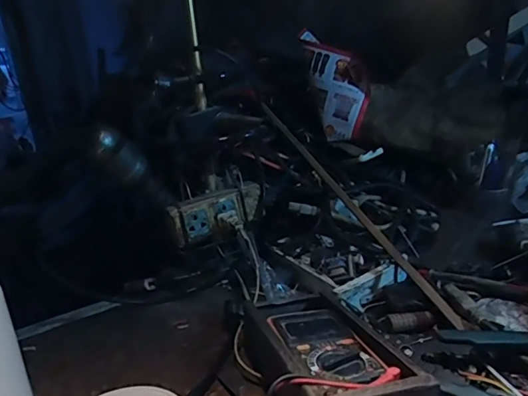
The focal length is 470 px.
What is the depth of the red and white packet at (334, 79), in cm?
80.9
